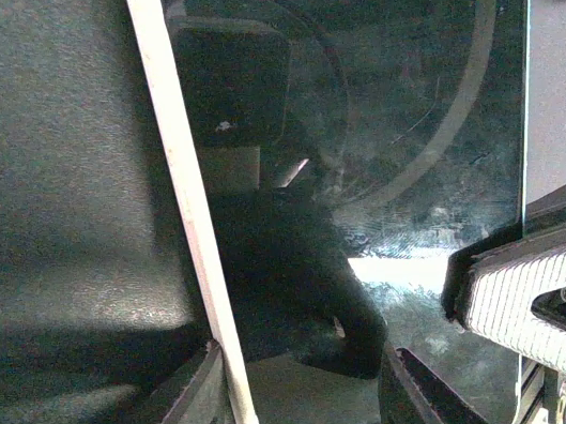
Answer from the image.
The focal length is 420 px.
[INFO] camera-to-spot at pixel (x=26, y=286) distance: 7 centimeters
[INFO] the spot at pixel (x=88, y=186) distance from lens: 7 centimeters
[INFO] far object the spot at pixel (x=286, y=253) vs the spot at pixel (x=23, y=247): the spot at pixel (x=286, y=253)
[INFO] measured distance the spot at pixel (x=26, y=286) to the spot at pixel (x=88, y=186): 2 centimeters
